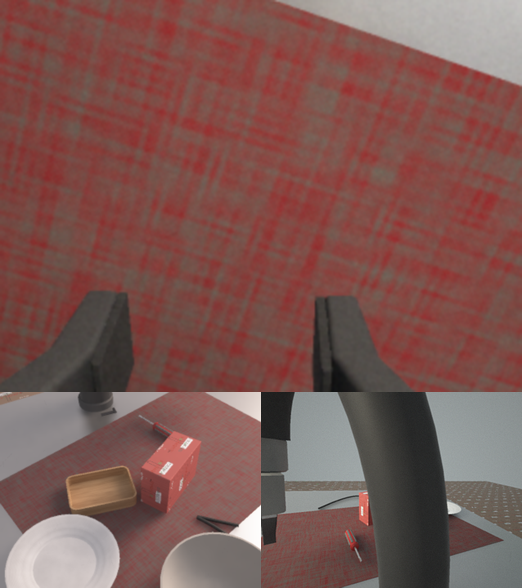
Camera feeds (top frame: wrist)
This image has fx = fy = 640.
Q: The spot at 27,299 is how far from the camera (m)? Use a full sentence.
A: From the lens, the spot at 27,299 is about 0.193m away.
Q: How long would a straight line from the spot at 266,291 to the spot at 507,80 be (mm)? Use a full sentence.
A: From the spot at 266,291 to the spot at 507,80 it is 88mm.
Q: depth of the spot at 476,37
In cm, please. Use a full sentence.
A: The z-distance from the camera to the spot at 476,37 is 15.9cm.
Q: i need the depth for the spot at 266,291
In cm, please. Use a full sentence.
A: The spot at 266,291 lies at roughly 18.8cm from the camera.
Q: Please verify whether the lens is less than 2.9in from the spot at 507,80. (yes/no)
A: no
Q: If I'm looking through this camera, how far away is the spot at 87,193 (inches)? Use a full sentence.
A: From the viewpoint of this photo, the spot at 87,193 is 7.0in away.
